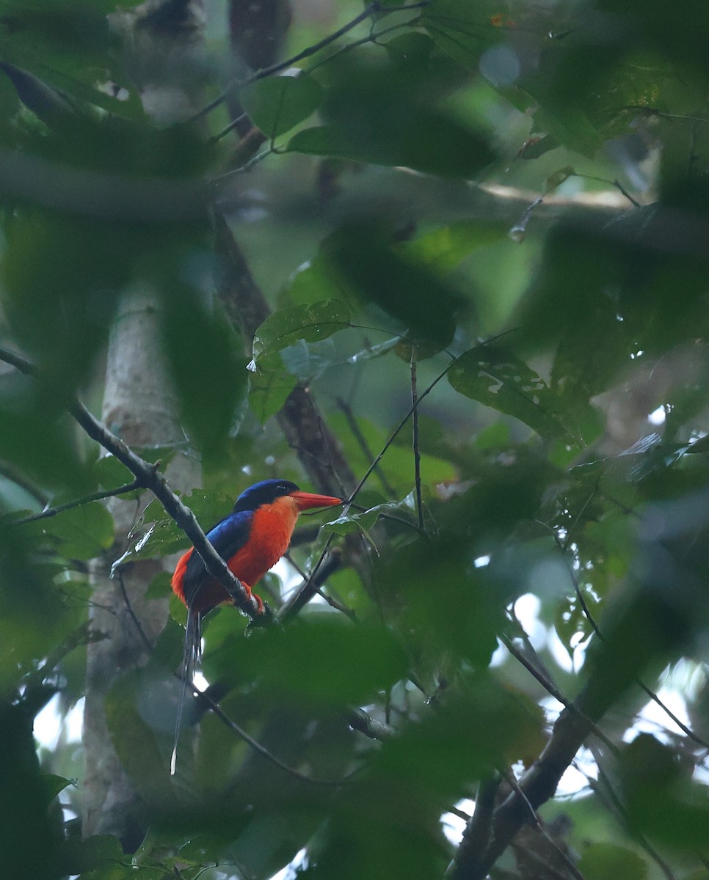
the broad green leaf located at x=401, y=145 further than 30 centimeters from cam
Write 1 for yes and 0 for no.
1
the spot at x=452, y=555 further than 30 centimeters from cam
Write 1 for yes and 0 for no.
1
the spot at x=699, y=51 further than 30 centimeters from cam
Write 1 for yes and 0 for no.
1
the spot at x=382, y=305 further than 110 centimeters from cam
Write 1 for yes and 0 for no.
0
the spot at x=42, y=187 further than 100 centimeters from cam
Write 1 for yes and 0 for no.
0
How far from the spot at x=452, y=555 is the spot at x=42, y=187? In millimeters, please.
Roughly 304 millimeters in a straight line.
